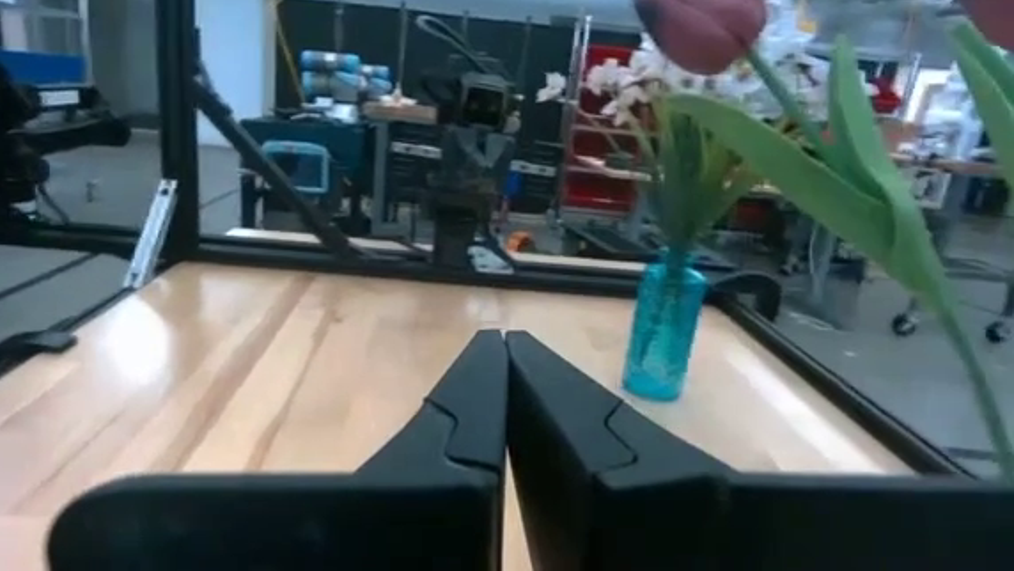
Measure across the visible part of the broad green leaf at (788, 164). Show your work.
Physical size ≈ 1.4 cm
Edges: (775, 185), (800, 148)
Apparent size = sqrt((800 - 775)^2 + (185 - 148)^2) = 45 px
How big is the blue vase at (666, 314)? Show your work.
Physical size ≈ 13.5 cm
Edges: (647, 398), (681, 251)
Apparent size = sqrt((681 - 647)^2 + (398 - 251)^2) = 151 px
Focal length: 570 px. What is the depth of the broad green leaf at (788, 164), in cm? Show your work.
Depth = focal length * physical size / apparent size = 570 * 1.4 / 45 = 17.7 cm
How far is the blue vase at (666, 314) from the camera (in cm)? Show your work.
Depth = focal length * physical size / apparent size = 570 * 13.5 / 151 = 51.0 cm
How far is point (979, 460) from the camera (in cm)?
201.0
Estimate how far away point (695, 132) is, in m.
0.44
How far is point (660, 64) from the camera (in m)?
0.43
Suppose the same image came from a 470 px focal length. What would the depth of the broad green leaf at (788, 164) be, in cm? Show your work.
Depth = focal length * physical size / apparent size = 470 * 1.4 / 45 = 14.6 cm
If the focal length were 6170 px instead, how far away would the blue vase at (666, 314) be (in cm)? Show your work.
Depth = focal length * physical size / apparent size = 6170 * 13.5 / 151 = 551.6 cm
